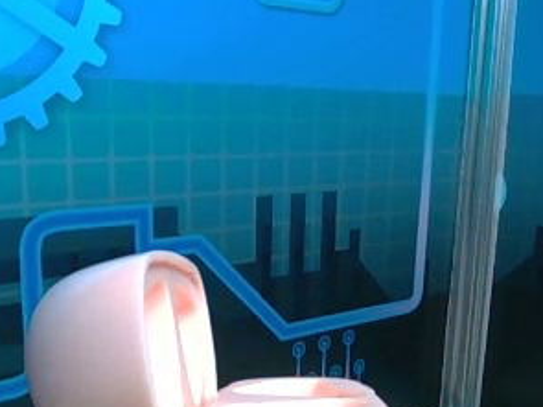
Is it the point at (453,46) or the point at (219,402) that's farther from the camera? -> The point at (453,46)
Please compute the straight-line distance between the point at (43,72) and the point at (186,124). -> 136 millimetres
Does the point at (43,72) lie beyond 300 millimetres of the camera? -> Yep
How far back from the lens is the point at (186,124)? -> 661 millimetres
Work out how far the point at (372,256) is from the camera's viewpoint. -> 823 millimetres
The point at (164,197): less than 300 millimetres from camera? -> Nope
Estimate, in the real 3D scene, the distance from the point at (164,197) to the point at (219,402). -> 590 millimetres
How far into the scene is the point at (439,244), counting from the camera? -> 887 millimetres
